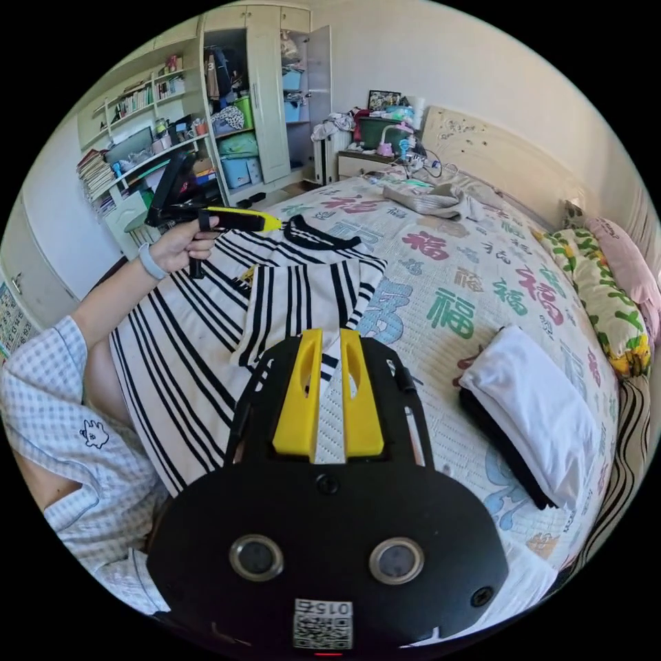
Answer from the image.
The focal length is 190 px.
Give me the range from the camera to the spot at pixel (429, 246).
Its depth is about 20.0 in.
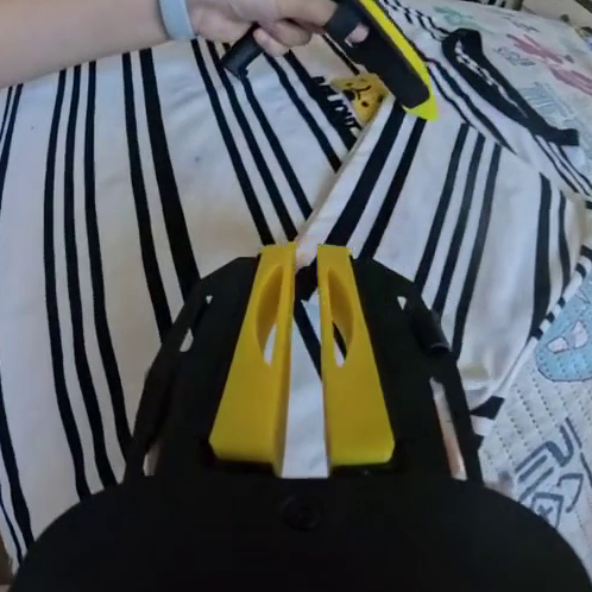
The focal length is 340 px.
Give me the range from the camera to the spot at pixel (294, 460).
Its depth is about 7.2 in.
